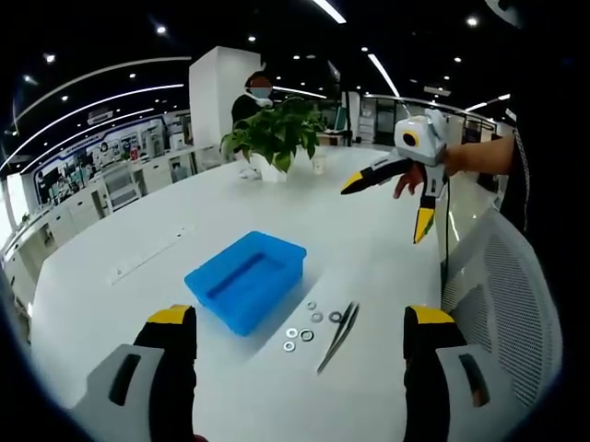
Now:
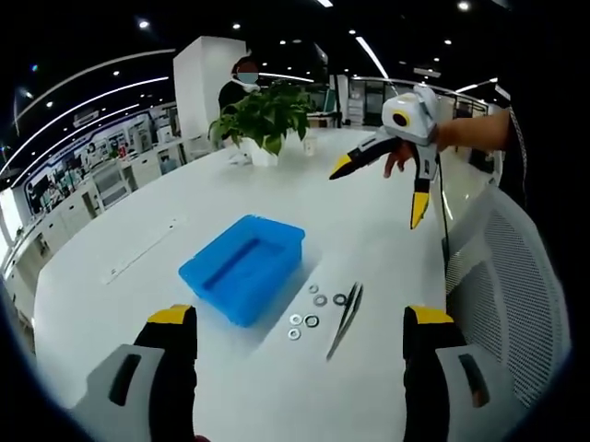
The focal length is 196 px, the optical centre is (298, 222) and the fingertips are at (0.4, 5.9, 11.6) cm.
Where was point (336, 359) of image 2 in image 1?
[328, 373]
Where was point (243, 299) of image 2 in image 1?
[244, 310]
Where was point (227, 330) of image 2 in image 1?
[227, 337]
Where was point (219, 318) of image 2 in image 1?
[220, 325]
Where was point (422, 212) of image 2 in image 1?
[426, 227]
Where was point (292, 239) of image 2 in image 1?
[294, 257]
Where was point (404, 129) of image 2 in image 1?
[413, 149]
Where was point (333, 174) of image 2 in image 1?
[343, 190]
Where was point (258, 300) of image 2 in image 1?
[258, 312]
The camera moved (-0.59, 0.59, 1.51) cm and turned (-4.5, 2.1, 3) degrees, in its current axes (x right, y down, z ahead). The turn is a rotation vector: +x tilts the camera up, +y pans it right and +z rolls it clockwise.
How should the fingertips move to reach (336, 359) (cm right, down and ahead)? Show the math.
Same point in image 1: (328, 373)
Lens distortion: too large to triangulate
Depth by eye ~ 17.7 cm
Right of the camera ~ 4.3 cm
Down from the camera ~ 15.5 cm
From the fingertips = (right, down, depth) - fingertips = (4.3, 15.5, 17.7) - (0.4, 5.9, 11.6) = (3.9, 9.6, 6.1) cm
Would closing now pinch that exact spot? no
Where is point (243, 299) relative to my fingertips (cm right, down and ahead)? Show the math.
Same point in image 1: (244, 310)
Lens distortion: small
Corrected for the turn = (244, 310) rotated by (4.5, -2.1, -3) degrees = (242, 296)
Disparity in y = 296 - 299 = -3 px, too small to triangulate
Depth by eye ~ 19.7 cm
Right of the camera ~ -6.0 cm
Down from the camera ~ 8.5 cm
From the fingertips = (right, down, depth) - fingertips = (-6.0, 8.5, 19.7) - (0.4, 5.9, 11.6) = (-6.4, 2.6, 8.1) cm
Would closing now pinch that exact spot? no
